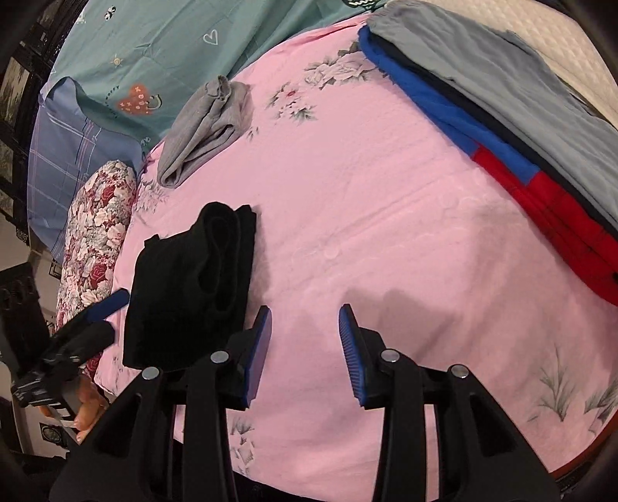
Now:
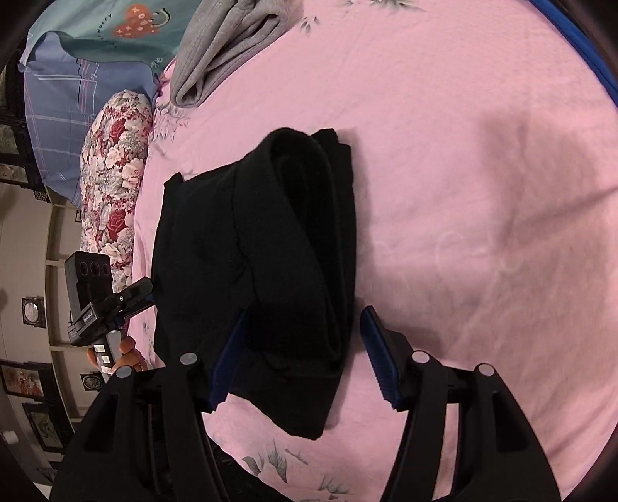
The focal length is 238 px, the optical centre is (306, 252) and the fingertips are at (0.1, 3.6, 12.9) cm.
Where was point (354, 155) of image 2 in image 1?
[258, 219]
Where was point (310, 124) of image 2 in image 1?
[239, 203]
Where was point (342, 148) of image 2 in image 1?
[251, 215]
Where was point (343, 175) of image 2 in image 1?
[247, 227]
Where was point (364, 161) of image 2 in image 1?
[261, 221]
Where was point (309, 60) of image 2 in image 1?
[246, 161]
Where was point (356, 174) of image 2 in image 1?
[257, 229]
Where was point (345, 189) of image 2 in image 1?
[247, 237]
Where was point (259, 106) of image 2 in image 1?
[214, 192]
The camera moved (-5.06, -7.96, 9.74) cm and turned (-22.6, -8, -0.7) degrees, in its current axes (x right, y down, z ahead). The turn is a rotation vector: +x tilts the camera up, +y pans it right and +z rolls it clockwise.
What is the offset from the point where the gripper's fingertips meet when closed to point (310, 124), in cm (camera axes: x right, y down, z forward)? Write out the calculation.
In image 1: (239, 203)
Lens distortion: too large to triangulate
Depth by eye ≈ 17.2 cm
Right of the camera ≈ 0.3 cm
Down from the camera ≈ -10.3 cm
Offset = (right, down, depth) − fingertips = (0.3, -10.3, 17.2) − (0.1, 3.6, 12.9) = (0.2, -13.9, 4.3) cm
Would the fingertips close on that exact spot? no
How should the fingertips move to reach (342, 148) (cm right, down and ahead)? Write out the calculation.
In image 1: (251, 215)
Lens distortion: too large to triangulate
Depth by eye ≈ 13.9 cm
Right of the camera ≈ 2.3 cm
Down from the camera ≈ -6.6 cm
Offset = (right, down, depth) − fingertips = (2.3, -6.6, 13.9) − (0.1, 3.6, 12.9) = (2.2, -10.2, 1.0) cm
Would the fingertips close on that exact spot? no
